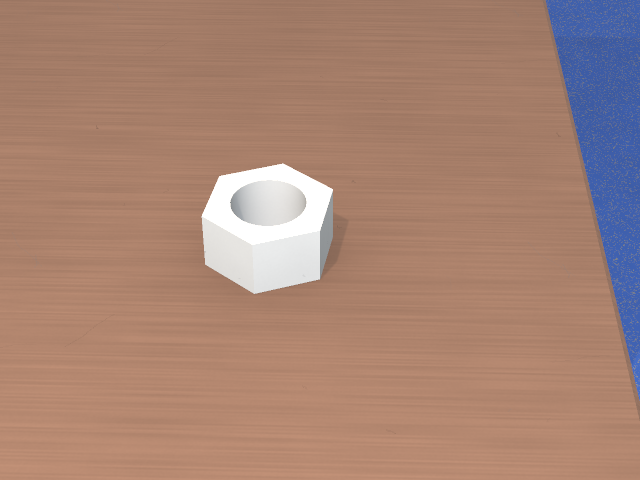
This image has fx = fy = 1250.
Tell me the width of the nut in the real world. roughly 4.3 centimetres
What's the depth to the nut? roughly 38.9 centimetres
